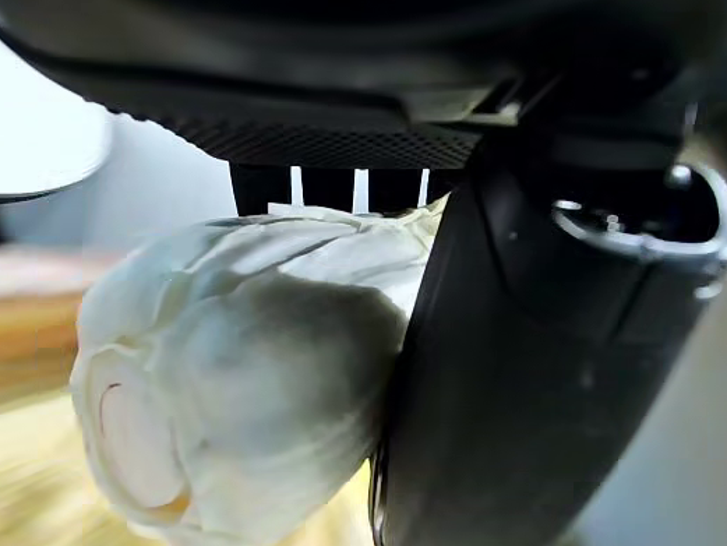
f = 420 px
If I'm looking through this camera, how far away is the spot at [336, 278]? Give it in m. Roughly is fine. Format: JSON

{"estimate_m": 0.09}

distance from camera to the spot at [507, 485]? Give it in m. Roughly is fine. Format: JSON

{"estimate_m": 0.07}

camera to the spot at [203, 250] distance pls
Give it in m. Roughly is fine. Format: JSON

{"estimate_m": 0.08}

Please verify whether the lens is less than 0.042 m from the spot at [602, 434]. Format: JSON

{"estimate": false}

